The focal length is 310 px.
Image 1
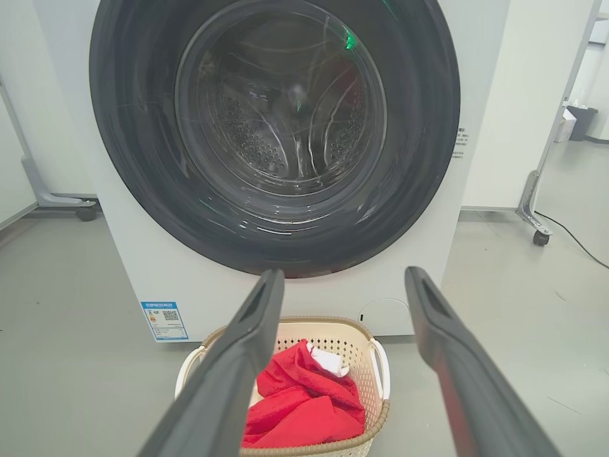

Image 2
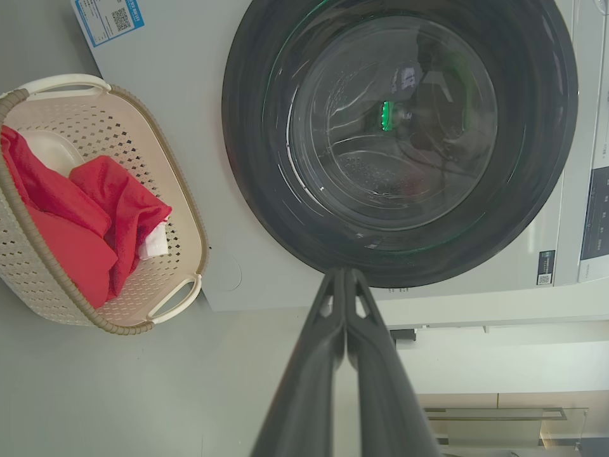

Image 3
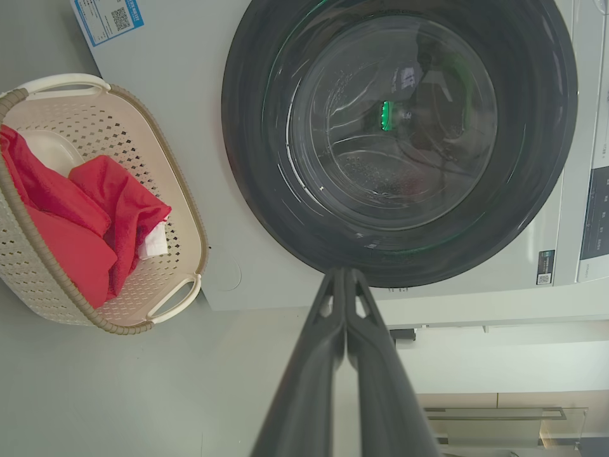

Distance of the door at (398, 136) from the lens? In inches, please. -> approximately 19.8 in
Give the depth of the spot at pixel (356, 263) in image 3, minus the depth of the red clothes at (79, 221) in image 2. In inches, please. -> 5.1 in
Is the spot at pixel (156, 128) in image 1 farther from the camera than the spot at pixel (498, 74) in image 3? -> yes
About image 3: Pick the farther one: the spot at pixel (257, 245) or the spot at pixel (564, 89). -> the spot at pixel (257, 245)
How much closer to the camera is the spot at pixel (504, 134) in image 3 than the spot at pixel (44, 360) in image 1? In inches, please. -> 6.6 in
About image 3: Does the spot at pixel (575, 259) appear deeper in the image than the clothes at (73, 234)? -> yes
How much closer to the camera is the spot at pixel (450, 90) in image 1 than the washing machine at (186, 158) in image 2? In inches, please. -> 5.4 in
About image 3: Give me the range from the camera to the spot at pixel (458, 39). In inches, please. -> approximately 16.7 in
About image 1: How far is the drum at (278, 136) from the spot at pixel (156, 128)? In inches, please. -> approximately 7.0 in
